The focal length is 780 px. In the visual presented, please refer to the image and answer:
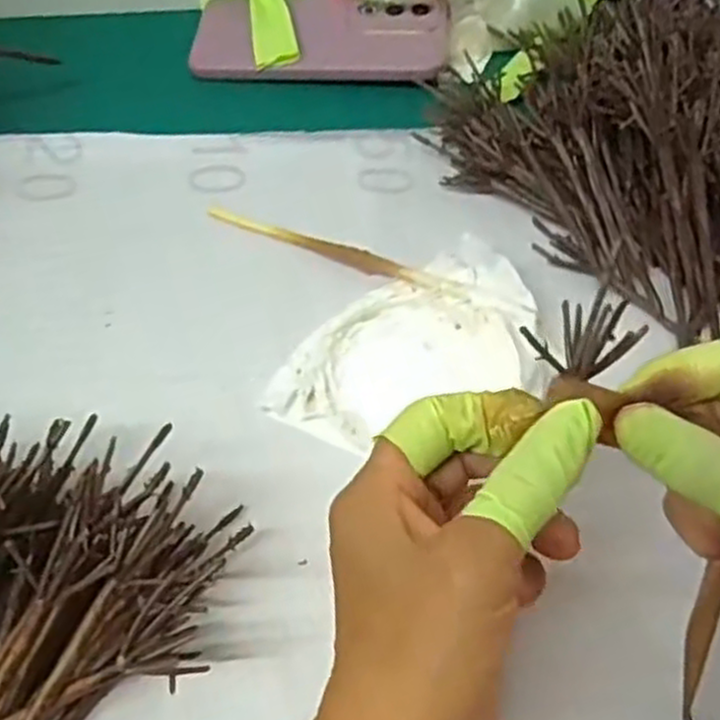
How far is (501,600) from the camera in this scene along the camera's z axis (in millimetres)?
203

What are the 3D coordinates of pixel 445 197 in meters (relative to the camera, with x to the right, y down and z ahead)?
(0.049, -0.093, 0.444)

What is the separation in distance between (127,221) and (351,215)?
0.12 metres

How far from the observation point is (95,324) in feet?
1.30

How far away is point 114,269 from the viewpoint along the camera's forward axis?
16.51 inches

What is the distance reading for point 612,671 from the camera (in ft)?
1.00

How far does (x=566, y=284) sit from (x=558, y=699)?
20.7 cm

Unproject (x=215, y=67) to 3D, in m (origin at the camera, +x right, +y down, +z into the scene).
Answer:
(-0.094, -0.190, 0.506)

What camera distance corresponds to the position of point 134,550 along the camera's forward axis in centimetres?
27.3

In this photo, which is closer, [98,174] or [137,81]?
[98,174]

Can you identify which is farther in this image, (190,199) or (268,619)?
(190,199)

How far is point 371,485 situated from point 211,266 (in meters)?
0.22

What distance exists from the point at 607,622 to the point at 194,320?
0.791 ft

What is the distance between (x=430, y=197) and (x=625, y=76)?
0.392 ft

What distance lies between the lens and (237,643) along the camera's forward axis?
302 mm

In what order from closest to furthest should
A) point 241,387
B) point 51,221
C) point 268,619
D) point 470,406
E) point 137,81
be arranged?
point 470,406
point 268,619
point 241,387
point 51,221
point 137,81

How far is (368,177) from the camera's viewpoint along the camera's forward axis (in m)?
0.46

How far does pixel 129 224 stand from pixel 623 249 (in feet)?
0.89

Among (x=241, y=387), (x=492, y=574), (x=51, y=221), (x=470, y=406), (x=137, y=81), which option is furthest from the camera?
(x=137, y=81)

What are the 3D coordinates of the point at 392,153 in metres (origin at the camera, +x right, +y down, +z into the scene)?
(0.019, -0.123, 0.462)

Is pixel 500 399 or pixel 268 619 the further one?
pixel 268 619

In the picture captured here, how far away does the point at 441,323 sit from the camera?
391mm

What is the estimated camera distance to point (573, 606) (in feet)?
1.07
